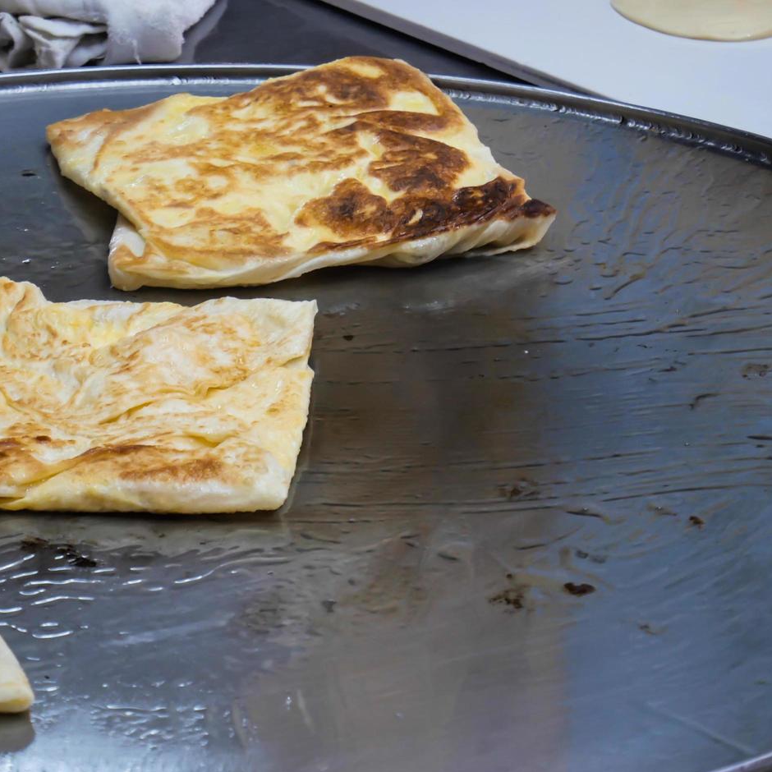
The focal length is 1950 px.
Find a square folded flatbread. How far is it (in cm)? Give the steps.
Location: (296, 177)
Endpoints: (68, 177), (519, 177)
Size in the image = 519 - 68 = 451 px
Actual size ≈ 18.9 cm
Depth = focal length · actual size / size in the image = 1950 · 18.9 / 451 = 81.7 cm
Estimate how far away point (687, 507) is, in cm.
63.3
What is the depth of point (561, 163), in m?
0.864
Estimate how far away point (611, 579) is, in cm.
60.5
